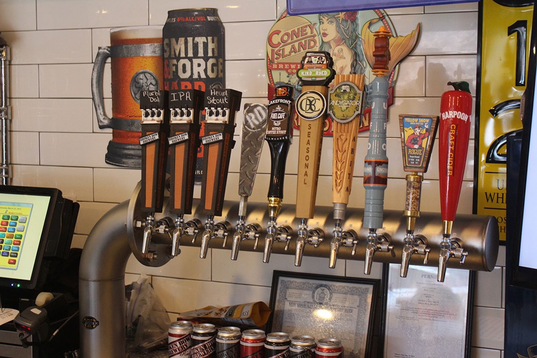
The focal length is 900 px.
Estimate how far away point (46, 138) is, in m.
2.789
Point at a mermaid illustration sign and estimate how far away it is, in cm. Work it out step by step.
Location: (337, 44)
Edges: (267, 51), (414, 45)
Size in pixels = √((414 − 267)² + (51 − 45)²) = 147 px
Physical size ≈ 40.3 cm
Distance from the camera = focal length × physical size ÷ size in pixels = 900 × 40.3 ÷ 147 = 246.7 cm
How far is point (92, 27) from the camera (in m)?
2.714
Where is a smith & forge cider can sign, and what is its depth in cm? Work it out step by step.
Location: (194, 56)
Edges: (191, 9), (199, 182)
Size in pixels = √((199 − 191)² + (182 − 9)²) = 173 px
Physical size ≈ 49.7 cm
Distance from the camera = focal length × physical size ÷ size in pixels = 900 × 49.7 ÷ 173 = 258.6 cm
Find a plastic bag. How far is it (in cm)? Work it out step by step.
Location: (146, 316)
Edges: (140, 275), (152, 348)
Size in pixels = √((152 − 140)² + (348 − 275)²) = 74 px
Physical size ≈ 20.8 cm
Distance from the camera = focal length × physical size ÷ size in pixels = 900 × 20.8 ÷ 74 = 253.0 cm
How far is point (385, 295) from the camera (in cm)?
236.6
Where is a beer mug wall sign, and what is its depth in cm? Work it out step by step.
Location: (127, 88)
Edges: (116, 164), (135, 27)
Size in pixels = √((135 − 116)² + (164 − 27)²) = 138 px
Physical size ≈ 41.2 cm
Distance from the camera = focal length × physical size ÷ size in pixels = 900 × 41.2 ÷ 138 = 268.7 cm
